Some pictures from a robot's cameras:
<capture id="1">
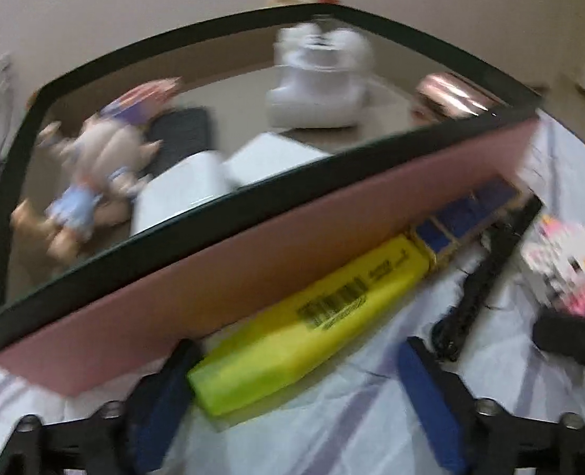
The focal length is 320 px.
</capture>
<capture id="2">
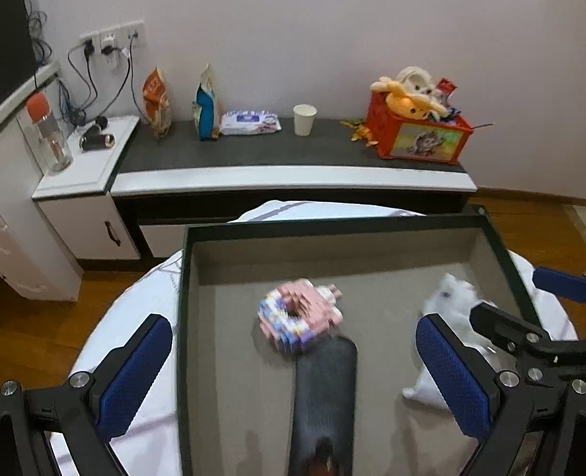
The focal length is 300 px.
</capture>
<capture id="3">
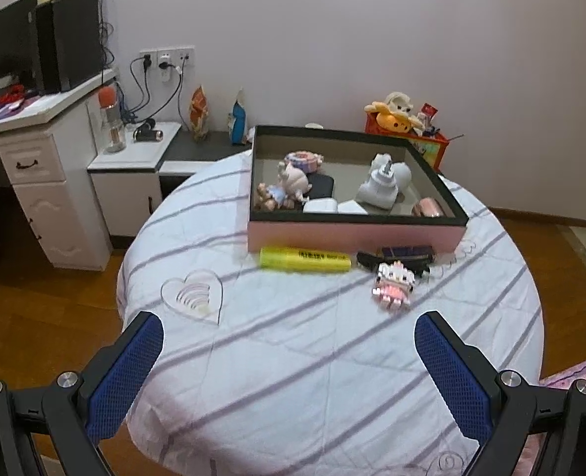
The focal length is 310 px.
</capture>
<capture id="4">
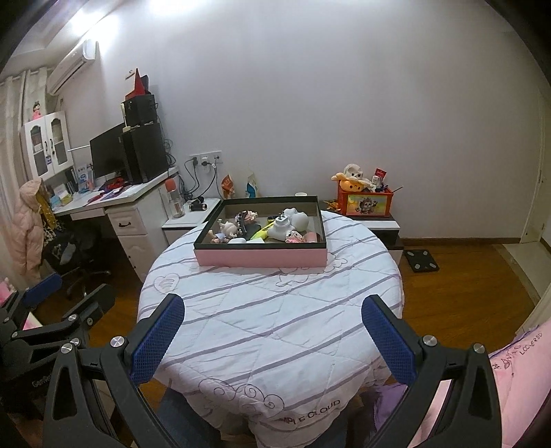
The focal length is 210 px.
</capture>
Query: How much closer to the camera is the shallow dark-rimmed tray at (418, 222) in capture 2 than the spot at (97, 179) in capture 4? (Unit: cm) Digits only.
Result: 122.7
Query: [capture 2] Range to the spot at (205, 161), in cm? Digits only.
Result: 82.1
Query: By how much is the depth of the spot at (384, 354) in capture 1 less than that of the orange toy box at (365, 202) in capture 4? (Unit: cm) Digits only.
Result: 105.2
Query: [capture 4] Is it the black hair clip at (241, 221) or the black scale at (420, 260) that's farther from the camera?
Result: black scale
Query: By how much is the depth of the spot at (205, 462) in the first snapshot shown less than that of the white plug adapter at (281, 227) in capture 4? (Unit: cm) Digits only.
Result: 40.4
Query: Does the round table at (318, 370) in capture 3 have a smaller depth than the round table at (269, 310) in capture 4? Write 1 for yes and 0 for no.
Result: 1
